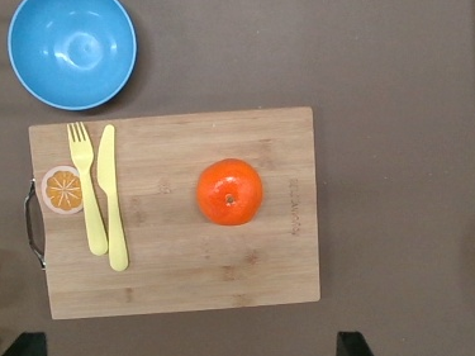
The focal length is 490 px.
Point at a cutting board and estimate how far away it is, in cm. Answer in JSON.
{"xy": [190, 265], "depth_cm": 58.9}
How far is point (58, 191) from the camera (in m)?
0.57
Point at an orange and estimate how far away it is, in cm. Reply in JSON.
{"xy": [229, 184], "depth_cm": 52.1}
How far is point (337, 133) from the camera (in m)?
0.59
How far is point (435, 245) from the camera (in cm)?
60.7
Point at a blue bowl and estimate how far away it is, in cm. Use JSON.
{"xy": [72, 37], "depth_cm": 55.3}
